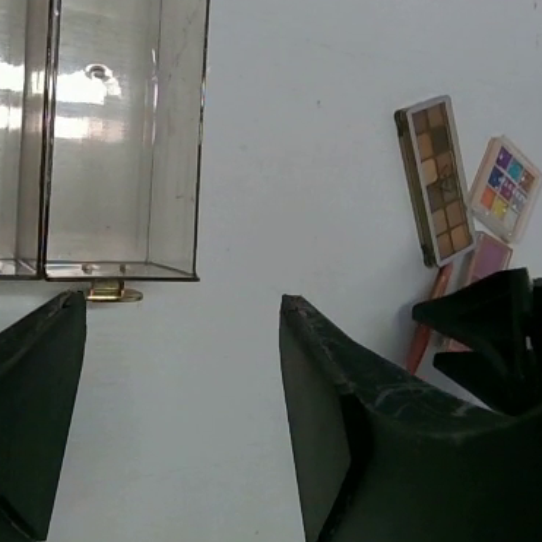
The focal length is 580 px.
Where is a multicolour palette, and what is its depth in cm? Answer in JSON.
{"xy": [509, 183], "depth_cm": 49.8}
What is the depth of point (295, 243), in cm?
40.1
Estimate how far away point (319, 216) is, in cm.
40.9
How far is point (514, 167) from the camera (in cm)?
50.1
